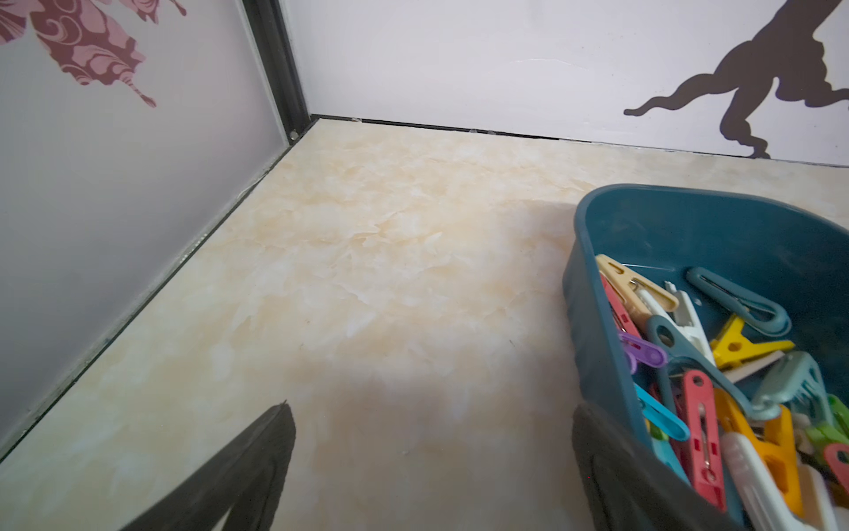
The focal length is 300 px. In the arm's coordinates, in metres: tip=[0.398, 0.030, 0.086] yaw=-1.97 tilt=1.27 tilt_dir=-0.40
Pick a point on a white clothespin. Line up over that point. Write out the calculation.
White clothespin: pixel (759, 505)
Spot straight below the gripper: (424, 477)
Gap right in the image: about 0.133 m
Gap up in the image: about -0.013 m
Image right, in the arm's axes = (cos(yaw), sin(yaw)) = (cos(-1.97), sin(-1.97)) = (-0.389, -0.921)
Image up, in the arm's axes = (-sin(yaw), cos(yaw)) = (0.921, -0.389)
Move = gap right * image right + gap up * image up = 0.133 * (-0.389, -0.921) + (-0.013) * (0.921, -0.389) = (-0.064, -0.117) m
Goal = tip + move = (0.398, 0.030) + (-0.064, -0.117) = (0.334, -0.087) m
Distance to move = sqrt((-0.064)^2 + (-0.117)^2) = 0.133 m
Lined up before moving (within 0.02 m)? 0.133 >= 0.02, so no
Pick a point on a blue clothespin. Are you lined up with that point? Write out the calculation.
Blue clothespin: pixel (732, 295)
Spot straight below the gripper: (424, 477)
Gap right in the image: about 0.214 m
Gap up in the image: about 0.097 m
Image right, in the arm's axes = (cos(yaw), sin(yaw)) = (cos(-1.97), sin(-1.97)) = (-0.389, -0.921)
Image up, in the arm's axes = (-sin(yaw), cos(yaw)) = (0.921, -0.389)
Move = gap right * image right + gap up * image up = 0.214 * (-0.389, -0.921) + 0.097 * (0.921, -0.389) = (0.006, -0.235) m
Goal = tip + move = (0.398, 0.030) + (0.006, -0.235) = (0.404, -0.205) m
Distance to move = sqrt(0.006^2 + (-0.235)^2) = 0.235 m
Lined up (within 0.02 m)? 0.235 >= 0.02, so no
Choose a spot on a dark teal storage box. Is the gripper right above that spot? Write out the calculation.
Dark teal storage box: pixel (774, 248)
Spot straight below the gripper: (424, 477)
Gap right in the image: about 0.228 m
Gap up in the image: about 0.109 m
Image right, in the arm's axes = (cos(yaw), sin(yaw)) = (cos(-1.97), sin(-1.97)) = (-0.389, -0.921)
Image up, in the arm's axes = (-sin(yaw), cos(yaw)) = (0.921, -0.389)
Move = gap right * image right + gap up * image up = 0.228 * (-0.389, -0.921) + 0.109 * (0.921, -0.389) = (0.012, -0.252) m
Goal = tip + move = (0.398, 0.030) + (0.012, -0.252) = (0.410, -0.222) m
Distance to move = sqrt(0.012^2 + (-0.252)^2) = 0.252 m
Lined up (within 0.02 m)? 0.252 >= 0.02, so no
